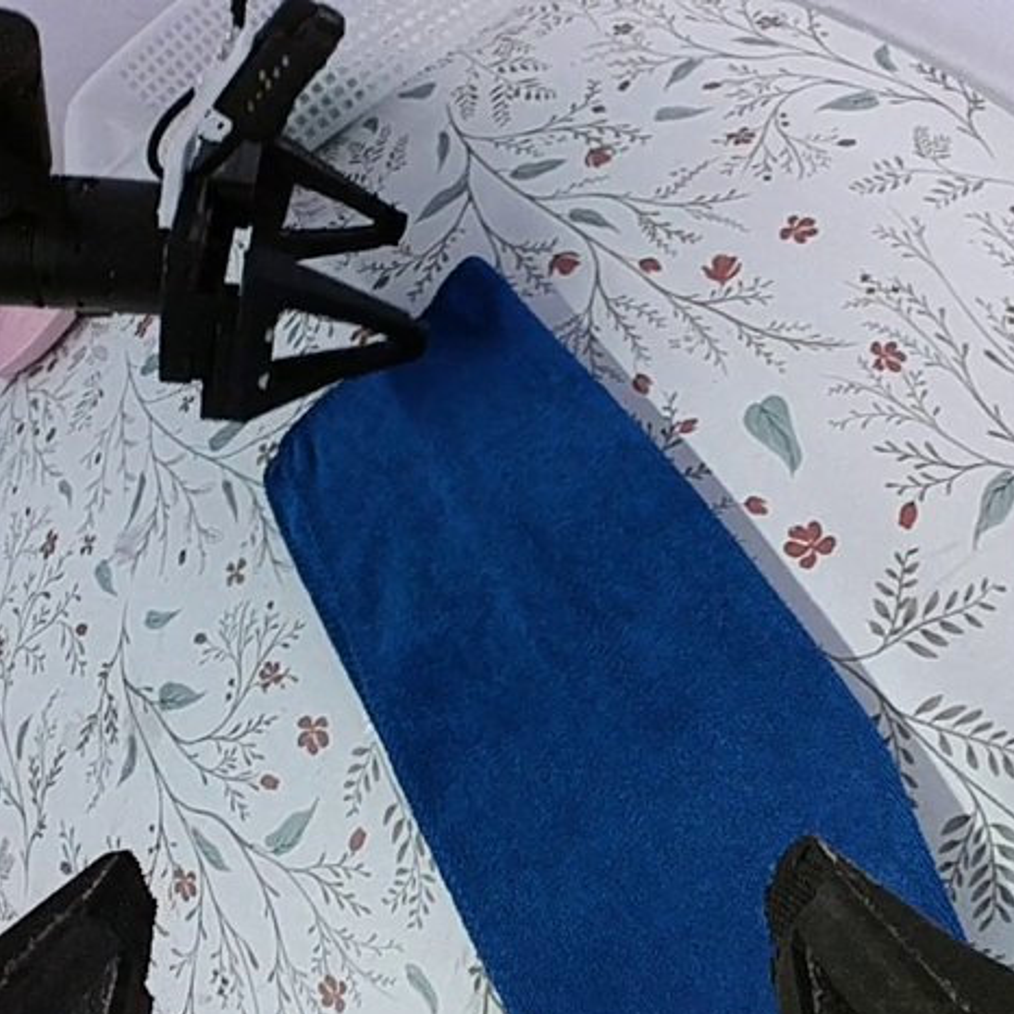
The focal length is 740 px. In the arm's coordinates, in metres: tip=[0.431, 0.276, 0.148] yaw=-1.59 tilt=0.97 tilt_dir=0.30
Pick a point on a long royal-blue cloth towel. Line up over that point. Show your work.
Long royal-blue cloth towel: at (614, 727)
Where the gripper would land: (650, 863)
Error right in the picture ~ -0.009 m
Error up in the picture ~ 0.044 m
Picture right, in the arm's axes = (cos(yaw), sin(yaw)) = (cos(-1.59), sin(-1.59)) = (-0.019, -1.000)
Picture up, in the arm's axes = (-sin(yaw), cos(yaw)) = (1.000, -0.019)
Move = error right * picture right + error up * picture up = -0.009 * (-0.019, -1.000) + 0.044 * (1.000, -0.019) = (0.044, 0.008) m
Target = tip + move = (0.431, 0.276) + (0.044, 0.008) = (0.475, 0.284) m
Length of the move = sqrt(0.044**2 + 0.008**2) = 0.045 m
Lined up before the move (within 0.02 m)? 0.045 >= 0.02, so no
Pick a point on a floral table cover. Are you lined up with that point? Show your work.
Floral table cover: at (862, 299)
Where the gripper would land: (650, 863)
Error right in the picture ~ 0.111 m
Error up in the picture ~ 0.190 m
Picture right, in the arm's axes = (cos(yaw), sin(yaw)) = (cos(-1.59), sin(-1.59)) = (-0.019, -1.000)
Picture up, in the arm's axes = (-sin(yaw), cos(yaw)) = (1.000, -0.019)
Move = error right * picture right + error up * picture up = 0.111 * (-0.019, -1.000) + 0.190 * (1.000, -0.019) = (0.188, -0.115) m
Target = tip + move = (0.431, 0.276) + (0.188, -0.115) = (0.619, 0.161) m
Length of the move = sqrt(0.188**2 + (-0.115)**2) = 0.220 m
Lined up (within 0.02 m)? 0.220 >= 0.02, so no
